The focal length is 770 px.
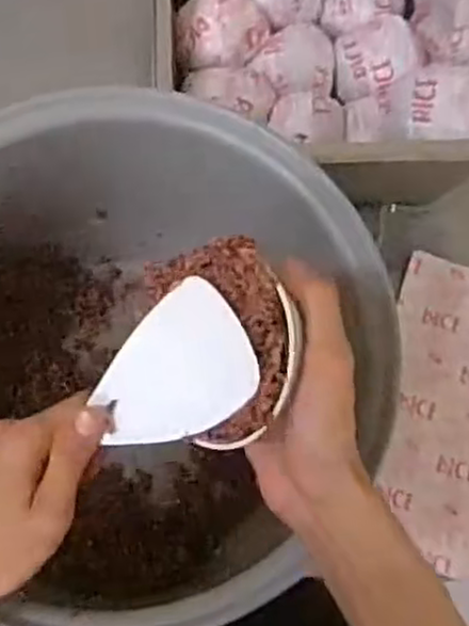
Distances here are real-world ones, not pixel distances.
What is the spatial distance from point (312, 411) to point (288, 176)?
20.2 cm

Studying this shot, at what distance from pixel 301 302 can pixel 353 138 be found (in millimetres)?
344

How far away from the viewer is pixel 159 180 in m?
0.712

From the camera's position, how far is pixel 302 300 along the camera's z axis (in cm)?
38.6

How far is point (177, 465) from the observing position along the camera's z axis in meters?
0.668

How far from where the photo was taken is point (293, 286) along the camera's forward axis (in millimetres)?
388

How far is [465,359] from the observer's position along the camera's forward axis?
74.0 cm

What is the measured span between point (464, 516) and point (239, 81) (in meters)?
0.420

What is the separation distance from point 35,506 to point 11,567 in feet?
0.117

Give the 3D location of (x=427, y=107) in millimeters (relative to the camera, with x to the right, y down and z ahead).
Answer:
(147, -157, 637)

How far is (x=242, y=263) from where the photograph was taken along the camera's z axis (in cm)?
37.6

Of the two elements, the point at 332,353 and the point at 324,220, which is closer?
the point at 332,353

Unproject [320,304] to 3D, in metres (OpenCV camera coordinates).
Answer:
(0.041, -0.003, 0.389)

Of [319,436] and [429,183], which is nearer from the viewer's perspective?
[319,436]

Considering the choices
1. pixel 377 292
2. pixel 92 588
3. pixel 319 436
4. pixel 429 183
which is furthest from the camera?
pixel 429 183

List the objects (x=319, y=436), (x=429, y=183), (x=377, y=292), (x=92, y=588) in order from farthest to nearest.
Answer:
(x=429, y=183), (x=92, y=588), (x=377, y=292), (x=319, y=436)

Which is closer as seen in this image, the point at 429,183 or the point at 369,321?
the point at 369,321

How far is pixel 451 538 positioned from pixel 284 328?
0.405 m

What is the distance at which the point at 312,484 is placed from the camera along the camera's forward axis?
1.261 ft

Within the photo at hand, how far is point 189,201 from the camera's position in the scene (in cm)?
72.3

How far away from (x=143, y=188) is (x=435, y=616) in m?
0.459

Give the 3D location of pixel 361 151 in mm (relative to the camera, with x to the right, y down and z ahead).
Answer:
(104, -133, 680)

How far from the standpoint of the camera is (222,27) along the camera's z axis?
2.256 ft
